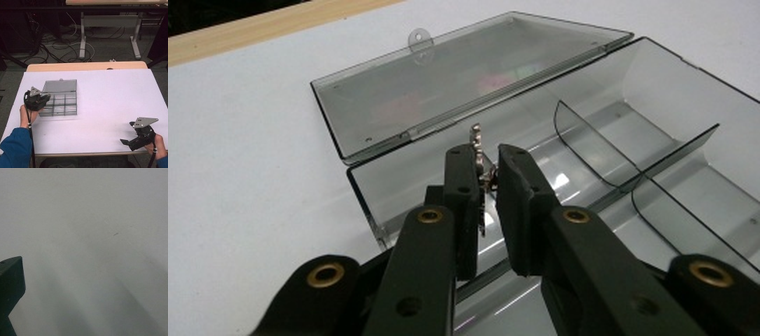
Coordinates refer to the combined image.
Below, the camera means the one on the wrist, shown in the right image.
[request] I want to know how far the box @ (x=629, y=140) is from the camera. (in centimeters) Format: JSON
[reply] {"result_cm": 18.8}
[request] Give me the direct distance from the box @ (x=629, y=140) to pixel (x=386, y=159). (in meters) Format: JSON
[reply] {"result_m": 0.148}
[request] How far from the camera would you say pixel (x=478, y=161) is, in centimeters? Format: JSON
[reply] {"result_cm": 10.4}
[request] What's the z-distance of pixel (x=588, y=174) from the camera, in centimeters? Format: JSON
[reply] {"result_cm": 17.4}
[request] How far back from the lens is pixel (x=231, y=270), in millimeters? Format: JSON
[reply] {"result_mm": 148}
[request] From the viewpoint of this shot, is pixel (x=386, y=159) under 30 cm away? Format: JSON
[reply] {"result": true}
